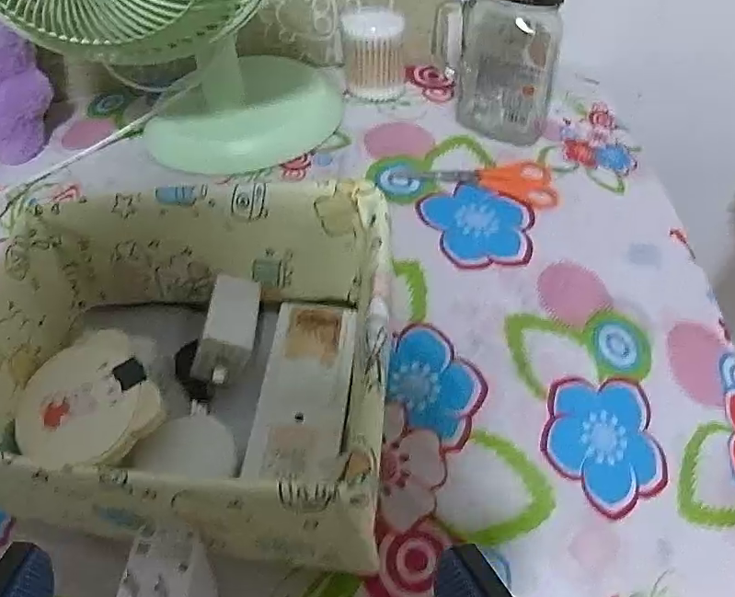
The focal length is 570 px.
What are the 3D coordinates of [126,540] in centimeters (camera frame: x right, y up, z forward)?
(-12.0, -12.2, 24.9)

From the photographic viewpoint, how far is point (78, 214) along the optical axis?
0.27 meters

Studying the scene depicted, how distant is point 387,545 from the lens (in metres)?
0.26

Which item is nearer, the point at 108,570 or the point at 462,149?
the point at 108,570

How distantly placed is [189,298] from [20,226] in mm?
105

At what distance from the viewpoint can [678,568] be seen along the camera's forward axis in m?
0.25

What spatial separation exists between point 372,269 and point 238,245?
84mm

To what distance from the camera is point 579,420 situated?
299mm

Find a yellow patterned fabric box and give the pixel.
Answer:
(155, 499)

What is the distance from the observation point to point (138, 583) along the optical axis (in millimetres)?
183

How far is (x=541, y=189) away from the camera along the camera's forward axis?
0.42m

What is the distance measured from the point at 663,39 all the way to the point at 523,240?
14.07 inches

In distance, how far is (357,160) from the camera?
0.44 m

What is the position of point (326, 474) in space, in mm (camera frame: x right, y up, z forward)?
(-18, -79, 248)

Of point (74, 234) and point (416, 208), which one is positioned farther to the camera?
point (416, 208)

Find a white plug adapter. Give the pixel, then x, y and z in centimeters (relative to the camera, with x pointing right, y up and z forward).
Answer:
(160, 581), at (-7.6, -10.7, 18.5)

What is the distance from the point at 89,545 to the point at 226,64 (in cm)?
36.7

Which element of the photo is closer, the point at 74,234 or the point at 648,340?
the point at 74,234

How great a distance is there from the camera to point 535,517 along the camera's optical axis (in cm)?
26.4
